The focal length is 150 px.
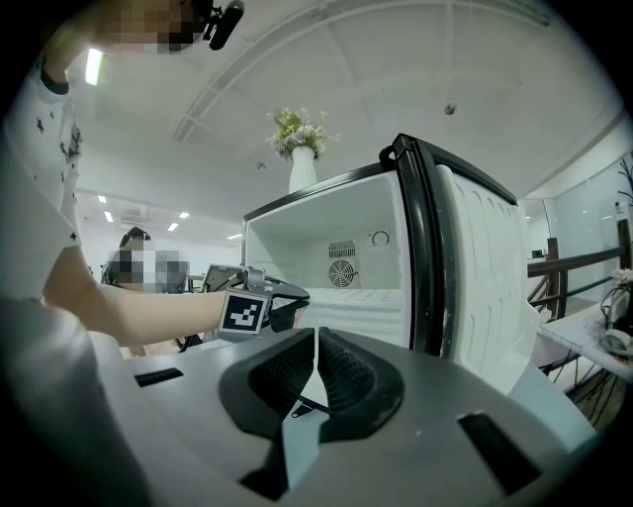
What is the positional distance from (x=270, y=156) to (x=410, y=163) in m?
3.226

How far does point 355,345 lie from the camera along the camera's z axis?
7.8cm

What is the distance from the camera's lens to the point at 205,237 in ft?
11.693

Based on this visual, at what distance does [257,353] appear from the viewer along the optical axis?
0.223ft

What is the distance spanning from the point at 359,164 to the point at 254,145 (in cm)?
222.6

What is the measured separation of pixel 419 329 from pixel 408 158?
18.6cm

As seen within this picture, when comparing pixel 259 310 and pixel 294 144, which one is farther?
pixel 294 144

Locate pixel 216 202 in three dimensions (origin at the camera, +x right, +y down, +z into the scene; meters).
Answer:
(-1.957, -1.004, 2.480)

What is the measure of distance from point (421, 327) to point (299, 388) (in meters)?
0.130

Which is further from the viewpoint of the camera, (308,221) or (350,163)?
(350,163)

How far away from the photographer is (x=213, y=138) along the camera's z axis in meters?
1.903

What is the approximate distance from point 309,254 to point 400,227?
0.347m

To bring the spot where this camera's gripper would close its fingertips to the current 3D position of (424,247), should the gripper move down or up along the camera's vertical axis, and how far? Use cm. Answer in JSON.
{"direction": "up", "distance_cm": 6.1}

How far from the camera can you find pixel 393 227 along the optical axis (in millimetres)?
356

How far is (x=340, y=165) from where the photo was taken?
3.007 metres

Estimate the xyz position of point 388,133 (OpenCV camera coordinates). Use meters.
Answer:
(1.312, -2.262, 2.188)

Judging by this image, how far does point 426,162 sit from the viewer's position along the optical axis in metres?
0.127

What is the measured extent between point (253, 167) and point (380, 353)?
3431 mm

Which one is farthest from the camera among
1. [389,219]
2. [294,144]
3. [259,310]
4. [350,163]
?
[350,163]

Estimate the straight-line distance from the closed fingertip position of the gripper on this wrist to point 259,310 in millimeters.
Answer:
89

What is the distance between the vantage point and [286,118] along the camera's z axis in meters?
0.387

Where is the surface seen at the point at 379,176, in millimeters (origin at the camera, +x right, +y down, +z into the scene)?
(91, -115, 197)

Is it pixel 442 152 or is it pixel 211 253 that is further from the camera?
pixel 211 253

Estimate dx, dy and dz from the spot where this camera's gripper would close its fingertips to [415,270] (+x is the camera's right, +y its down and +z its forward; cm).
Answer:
(11.2, -3.6, 3.7)

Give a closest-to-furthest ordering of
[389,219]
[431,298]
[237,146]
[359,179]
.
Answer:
[431,298]
[359,179]
[389,219]
[237,146]

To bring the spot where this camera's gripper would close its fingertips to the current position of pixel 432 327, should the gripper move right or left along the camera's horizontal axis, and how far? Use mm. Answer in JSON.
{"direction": "right", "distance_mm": 120}

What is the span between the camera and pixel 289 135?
402 millimetres
